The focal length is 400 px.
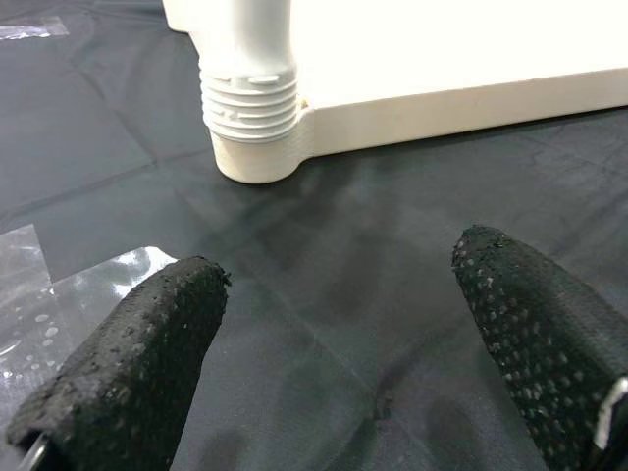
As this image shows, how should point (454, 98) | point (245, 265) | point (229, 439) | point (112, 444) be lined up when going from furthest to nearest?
point (454, 98), point (245, 265), point (229, 439), point (112, 444)

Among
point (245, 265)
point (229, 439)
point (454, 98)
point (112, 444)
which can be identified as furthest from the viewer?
point (454, 98)

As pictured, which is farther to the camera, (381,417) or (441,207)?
(441,207)

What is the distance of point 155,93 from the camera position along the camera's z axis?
1.074ft

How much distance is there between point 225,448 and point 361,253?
0.360 ft

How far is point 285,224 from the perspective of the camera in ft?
0.721

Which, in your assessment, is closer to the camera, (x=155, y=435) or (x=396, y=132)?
(x=155, y=435)

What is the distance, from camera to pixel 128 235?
20.8 centimetres

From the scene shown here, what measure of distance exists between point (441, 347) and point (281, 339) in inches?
2.73

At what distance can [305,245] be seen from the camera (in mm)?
209

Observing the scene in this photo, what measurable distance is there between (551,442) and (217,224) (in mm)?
183

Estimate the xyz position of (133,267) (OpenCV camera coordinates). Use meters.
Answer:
(-0.088, 0.016, 0.192)

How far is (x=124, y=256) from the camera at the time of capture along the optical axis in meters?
0.197

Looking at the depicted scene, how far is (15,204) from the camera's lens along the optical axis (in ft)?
0.729

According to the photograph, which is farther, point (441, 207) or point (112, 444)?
point (441, 207)

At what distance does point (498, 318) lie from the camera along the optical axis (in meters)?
0.081

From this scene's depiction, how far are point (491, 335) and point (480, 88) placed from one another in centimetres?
23.2

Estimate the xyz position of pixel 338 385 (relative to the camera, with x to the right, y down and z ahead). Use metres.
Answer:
(0.009, 0.060, 0.158)

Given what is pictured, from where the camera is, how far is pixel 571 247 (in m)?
0.216

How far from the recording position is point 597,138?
0.299 meters

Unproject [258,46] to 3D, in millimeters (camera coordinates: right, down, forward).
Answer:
(-27, -89, 186)

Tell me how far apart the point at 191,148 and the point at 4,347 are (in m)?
0.157

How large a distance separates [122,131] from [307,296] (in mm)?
194
